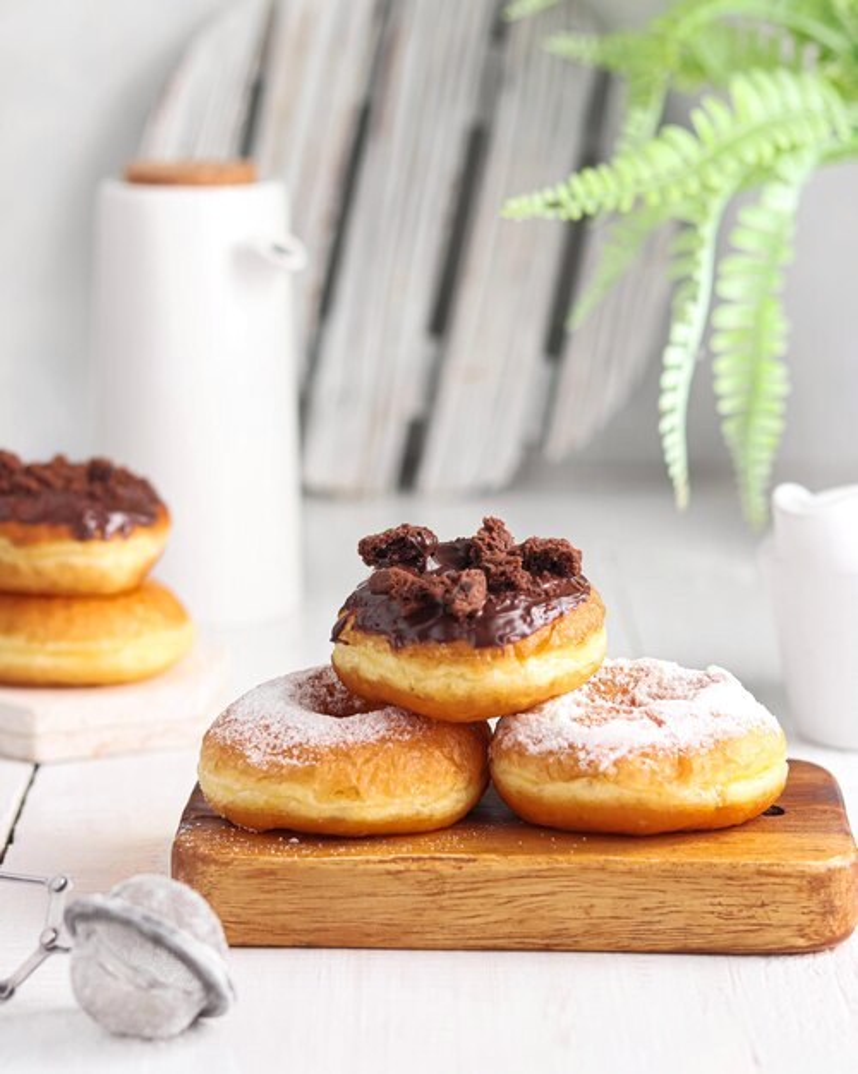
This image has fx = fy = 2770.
The z-distance from the camera to the stack of donut at (483, 673) is 0.85 m.
The camera sees the chocolate glazed donut at (467, 623) at a depth of 0.86 m.
A string stretched from the donut at (337, 762) to the stack of donut at (483, 673) would measure 0.05 m.
Going straight from the fern leaf at (754, 335) to the chocolate glazed donut at (467, 623) covers 0.30 m.
